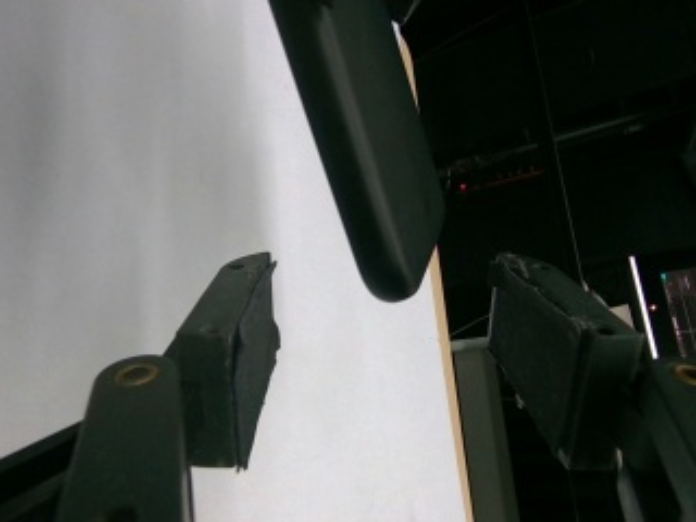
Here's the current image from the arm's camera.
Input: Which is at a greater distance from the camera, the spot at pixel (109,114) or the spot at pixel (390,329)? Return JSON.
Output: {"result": "spot at pixel (390,329)"}
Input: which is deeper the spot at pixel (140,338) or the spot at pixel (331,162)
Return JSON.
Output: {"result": "spot at pixel (140,338)"}
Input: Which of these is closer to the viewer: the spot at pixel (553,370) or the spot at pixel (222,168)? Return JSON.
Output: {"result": "spot at pixel (553,370)"}
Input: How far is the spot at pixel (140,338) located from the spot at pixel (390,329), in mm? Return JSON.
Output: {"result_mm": 221}
